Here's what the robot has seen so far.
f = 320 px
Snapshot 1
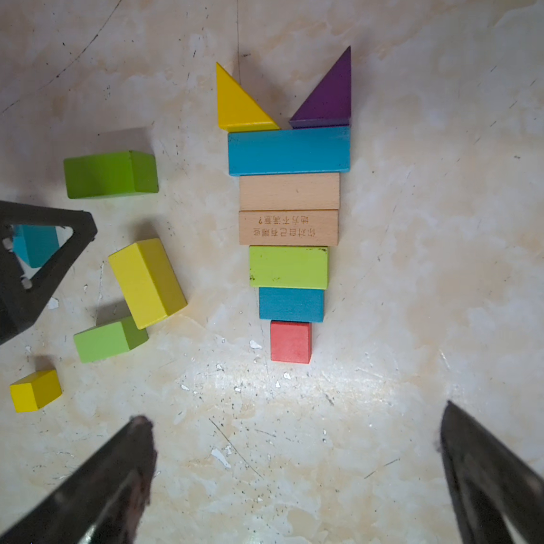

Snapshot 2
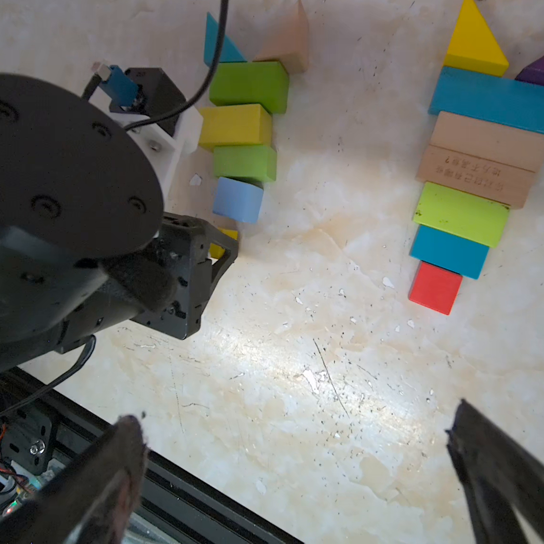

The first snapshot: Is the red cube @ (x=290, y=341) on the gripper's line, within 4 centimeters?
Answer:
No
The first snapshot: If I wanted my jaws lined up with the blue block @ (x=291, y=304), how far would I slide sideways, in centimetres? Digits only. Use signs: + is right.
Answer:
-0.7
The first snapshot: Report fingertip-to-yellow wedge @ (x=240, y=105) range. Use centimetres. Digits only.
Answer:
19.3
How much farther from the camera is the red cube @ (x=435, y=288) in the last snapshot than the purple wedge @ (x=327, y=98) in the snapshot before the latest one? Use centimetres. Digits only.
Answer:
3.2
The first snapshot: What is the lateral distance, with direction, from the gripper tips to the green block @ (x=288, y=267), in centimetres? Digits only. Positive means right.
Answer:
-0.9
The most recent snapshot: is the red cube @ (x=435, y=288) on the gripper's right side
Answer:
Yes
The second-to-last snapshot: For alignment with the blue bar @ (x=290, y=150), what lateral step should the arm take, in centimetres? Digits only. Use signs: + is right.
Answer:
-0.8
